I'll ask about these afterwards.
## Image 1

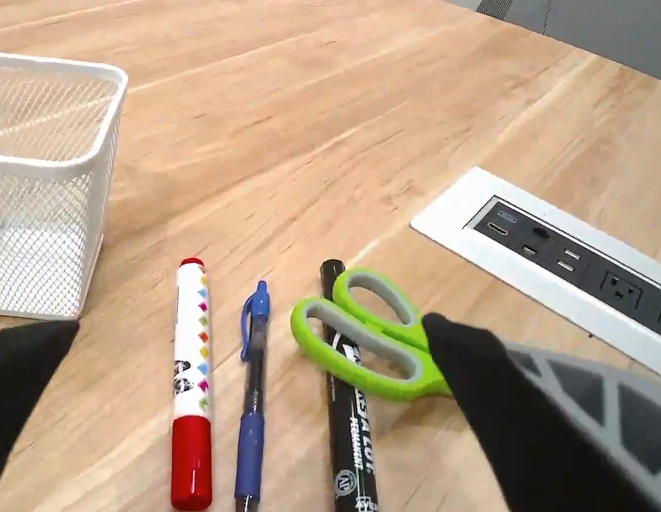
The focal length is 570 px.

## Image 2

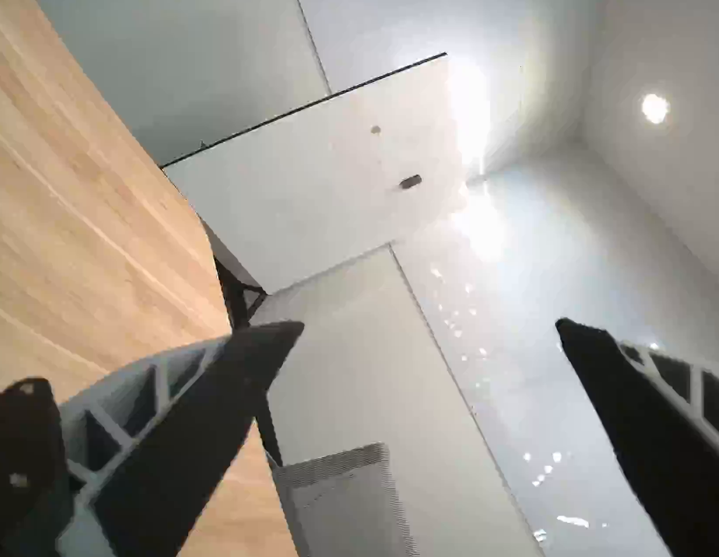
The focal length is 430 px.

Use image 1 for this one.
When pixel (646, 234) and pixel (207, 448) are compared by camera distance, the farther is pixel (646, 234).
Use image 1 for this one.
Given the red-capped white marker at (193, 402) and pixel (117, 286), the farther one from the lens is pixel (117, 286).
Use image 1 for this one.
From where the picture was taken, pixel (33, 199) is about 8.5 inches away.
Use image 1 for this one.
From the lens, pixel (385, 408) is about 11.5 inches away.
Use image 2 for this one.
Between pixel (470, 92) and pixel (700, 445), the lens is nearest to pixel (700, 445).
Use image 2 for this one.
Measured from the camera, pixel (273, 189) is 90.7 inches away.
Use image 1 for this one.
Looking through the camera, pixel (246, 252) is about 13.9 inches away.
